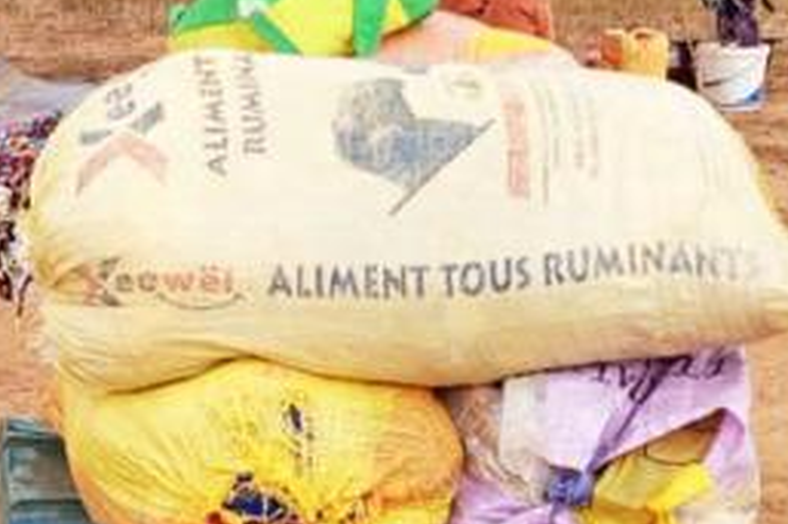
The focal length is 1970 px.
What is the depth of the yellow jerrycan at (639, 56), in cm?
890.6
